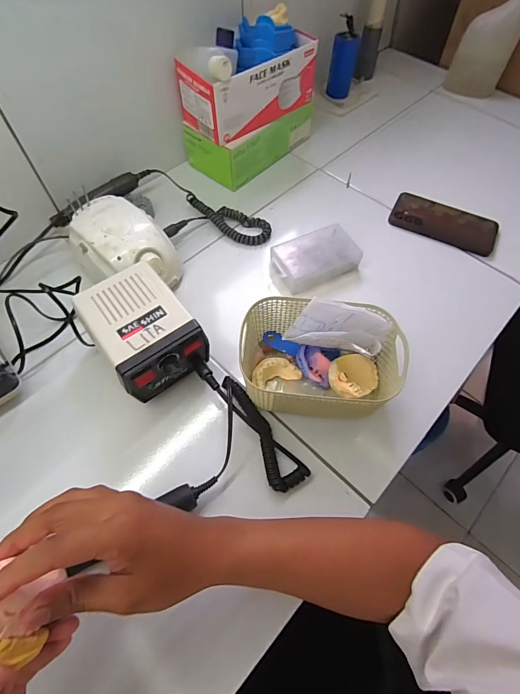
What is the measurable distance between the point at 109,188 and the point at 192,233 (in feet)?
0.44

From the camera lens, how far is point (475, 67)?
74.2 centimetres

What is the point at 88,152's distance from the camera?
55.6 cm

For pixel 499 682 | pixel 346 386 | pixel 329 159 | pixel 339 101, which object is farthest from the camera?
pixel 339 101

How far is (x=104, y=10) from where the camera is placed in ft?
1.57

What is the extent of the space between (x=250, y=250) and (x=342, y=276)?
0.480 ft

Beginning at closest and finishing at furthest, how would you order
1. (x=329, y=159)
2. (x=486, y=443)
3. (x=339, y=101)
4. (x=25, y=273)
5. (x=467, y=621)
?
(x=467, y=621) < (x=25, y=273) < (x=329, y=159) < (x=339, y=101) < (x=486, y=443)

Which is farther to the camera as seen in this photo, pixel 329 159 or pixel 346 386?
pixel 329 159

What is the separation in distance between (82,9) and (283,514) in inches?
26.31

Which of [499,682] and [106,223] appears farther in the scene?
[106,223]

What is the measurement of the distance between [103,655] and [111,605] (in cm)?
13.5

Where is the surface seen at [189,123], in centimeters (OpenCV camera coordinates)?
(-11.5, -36.3, 57.6)

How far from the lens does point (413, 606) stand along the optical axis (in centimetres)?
28.7

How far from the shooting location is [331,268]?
19.61 inches

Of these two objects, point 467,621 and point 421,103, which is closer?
point 467,621

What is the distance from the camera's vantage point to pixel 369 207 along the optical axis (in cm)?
60.0

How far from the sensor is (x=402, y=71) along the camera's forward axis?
2.665 feet

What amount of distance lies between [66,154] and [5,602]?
1.820 feet

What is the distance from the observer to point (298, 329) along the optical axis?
408 millimetres

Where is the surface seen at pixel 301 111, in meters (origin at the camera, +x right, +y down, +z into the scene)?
(0.072, -0.408, 0.616)

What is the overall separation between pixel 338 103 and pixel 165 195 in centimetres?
43.2

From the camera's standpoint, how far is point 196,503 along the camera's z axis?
367mm

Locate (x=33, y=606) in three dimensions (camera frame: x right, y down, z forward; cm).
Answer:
(-14.1, 16.1, 22.1)
